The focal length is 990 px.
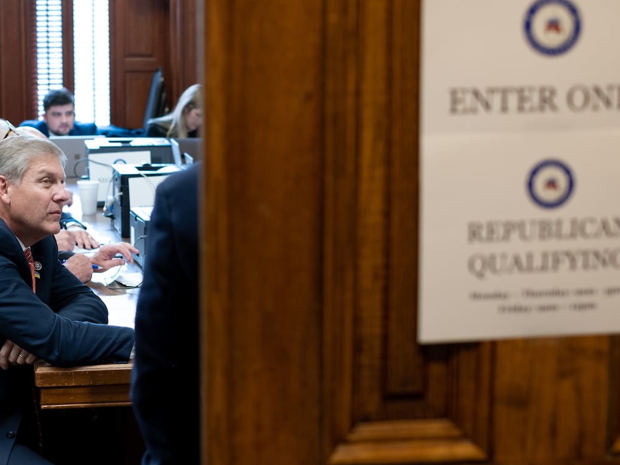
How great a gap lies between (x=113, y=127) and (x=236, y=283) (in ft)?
23.0

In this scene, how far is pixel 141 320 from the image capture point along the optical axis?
1.44 m

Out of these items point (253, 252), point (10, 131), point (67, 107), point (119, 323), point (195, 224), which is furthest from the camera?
point (67, 107)

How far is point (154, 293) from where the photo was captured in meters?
1.42

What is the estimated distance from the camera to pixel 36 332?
2.34 metres

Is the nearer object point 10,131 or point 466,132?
point 466,132

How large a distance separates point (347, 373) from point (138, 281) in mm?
2442

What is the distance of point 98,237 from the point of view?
14.3 feet

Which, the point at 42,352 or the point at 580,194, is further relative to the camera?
the point at 42,352

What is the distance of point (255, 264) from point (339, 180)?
117mm

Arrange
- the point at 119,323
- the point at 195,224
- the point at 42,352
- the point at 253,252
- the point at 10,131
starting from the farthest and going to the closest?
the point at 10,131, the point at 119,323, the point at 42,352, the point at 195,224, the point at 253,252

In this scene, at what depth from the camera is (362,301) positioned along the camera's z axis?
1.01 meters

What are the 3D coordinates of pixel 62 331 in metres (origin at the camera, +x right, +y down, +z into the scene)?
(-0.59, 0.24, 2.33)

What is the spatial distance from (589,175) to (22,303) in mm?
1678

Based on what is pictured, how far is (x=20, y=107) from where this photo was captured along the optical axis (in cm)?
788

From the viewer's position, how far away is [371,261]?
101 centimetres

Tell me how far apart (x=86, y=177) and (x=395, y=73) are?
17.0ft

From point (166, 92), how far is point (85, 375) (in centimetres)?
614

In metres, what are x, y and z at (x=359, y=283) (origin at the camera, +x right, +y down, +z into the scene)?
(0.05, 0.05, 1.01)

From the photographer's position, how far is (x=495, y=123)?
1.00 metres

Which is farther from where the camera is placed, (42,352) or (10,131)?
(10,131)

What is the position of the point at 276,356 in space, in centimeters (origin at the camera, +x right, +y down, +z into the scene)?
(-3, 12, 99)

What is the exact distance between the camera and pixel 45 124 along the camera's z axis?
6911 millimetres
